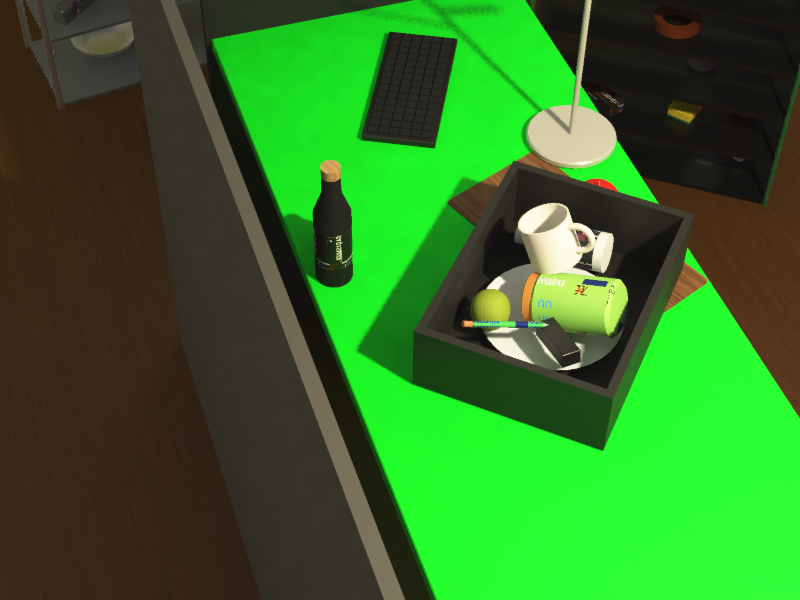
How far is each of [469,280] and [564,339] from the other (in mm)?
198

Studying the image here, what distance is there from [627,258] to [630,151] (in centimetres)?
147.4

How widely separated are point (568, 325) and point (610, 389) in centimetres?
18.2

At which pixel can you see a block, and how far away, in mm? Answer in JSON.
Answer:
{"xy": [558, 343], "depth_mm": 2117}

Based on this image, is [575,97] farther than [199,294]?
No

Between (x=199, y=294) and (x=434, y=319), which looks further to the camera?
(x=199, y=294)

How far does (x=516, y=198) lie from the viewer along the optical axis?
2.361m

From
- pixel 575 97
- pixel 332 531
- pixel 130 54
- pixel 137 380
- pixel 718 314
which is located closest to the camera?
pixel 332 531

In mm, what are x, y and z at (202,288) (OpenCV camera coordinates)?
(-347, -20, 2541)

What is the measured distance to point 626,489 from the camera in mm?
2042

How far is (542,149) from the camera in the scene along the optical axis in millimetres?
2501

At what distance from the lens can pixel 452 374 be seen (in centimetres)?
210.8

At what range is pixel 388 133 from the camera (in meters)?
2.529

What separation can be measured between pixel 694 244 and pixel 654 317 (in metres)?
1.438

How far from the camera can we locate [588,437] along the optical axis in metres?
2.077

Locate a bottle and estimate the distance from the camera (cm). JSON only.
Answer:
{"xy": [332, 230], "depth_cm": 220.4}

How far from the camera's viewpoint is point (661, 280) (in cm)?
214.8

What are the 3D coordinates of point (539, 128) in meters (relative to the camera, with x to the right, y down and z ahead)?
(0.244, -0.301, 2.538)

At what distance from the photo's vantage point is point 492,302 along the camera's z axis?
216.5cm
